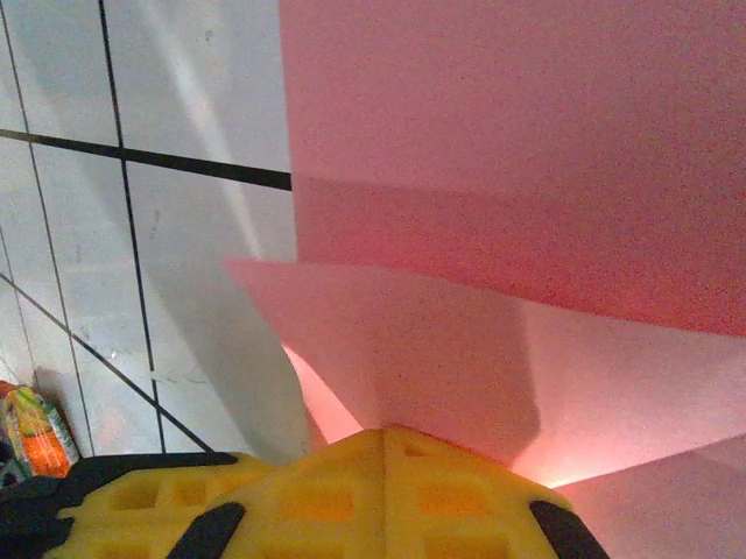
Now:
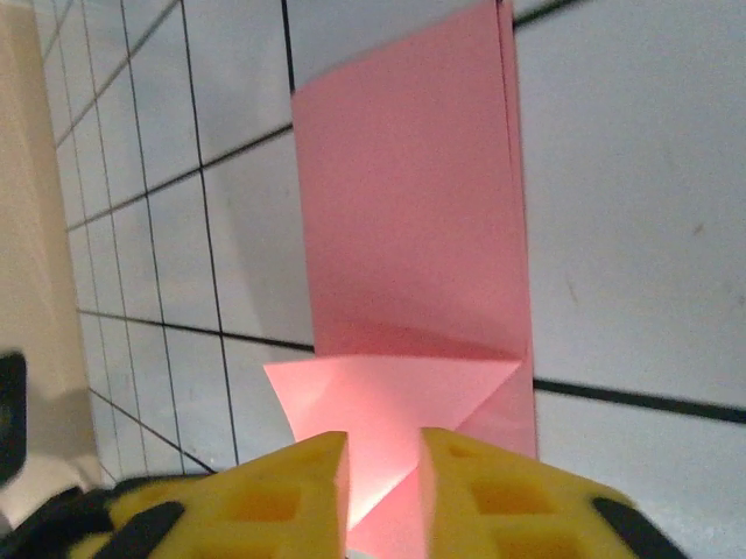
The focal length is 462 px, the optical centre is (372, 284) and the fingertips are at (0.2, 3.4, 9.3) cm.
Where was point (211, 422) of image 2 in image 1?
[108, 299]
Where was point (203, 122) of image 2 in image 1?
out of view
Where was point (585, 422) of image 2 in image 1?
out of view
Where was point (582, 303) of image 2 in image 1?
out of view
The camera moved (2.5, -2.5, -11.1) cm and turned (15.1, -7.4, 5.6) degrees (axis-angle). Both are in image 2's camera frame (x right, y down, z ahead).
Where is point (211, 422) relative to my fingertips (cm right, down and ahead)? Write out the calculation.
In image 1: (108, 299)
Lens distortion: small
With the camera's turn undone = (108, 299) rotated by (-15.1, 7.4, -5.6) degrees = (180, 443)
Parallax in x = 180 - 211 = -31 px
Pixels from centre = 180 - 372 = -192 px
Depth = (focal length * move right - pixels from centre * move ahead) / parallax = (462 * 2.5 - (-192) * (-11.1)) / (-31) = (1155 - 2131.2) / (-31) = -976.2 / (-31) = 31.5 cm
Right of the camera = (x - centre x) * depth / focal length = (211 - 372) * 31.5 / 462 = -11.0 cm
Down from the camera = (y - centre y) * depth / focal length = (422 - 284) * 31.5 / 462 = 9.4 cm
Offset = (right, down, depth) - fingertips = (-11.0, 9.4, 31.5) - (0.2, 3.4, 9.3) = (-11.2, 6.0, 22.2) cm
Between the fingers? no
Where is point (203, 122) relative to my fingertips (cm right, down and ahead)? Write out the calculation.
In image 1: out of view, so can't triangulate
Depth by eye ≈ 26.4 cm
Right of the camera = (x - centre x) * depth / focal length = (203 - 372) * 26.4 / 462 = -9.7 cm
Down from the camera = (y - centre y) * depth / focal length = (122 - 284) * 26.4 / 462 = -9.3 cm
Offset = (right, down, depth) - fingertips = (-9.7, -9.3, 26.4) - (0.2, 3.4, 9.3) = (-9.9, -12.7, 17.1) cm
Between the fingers? no
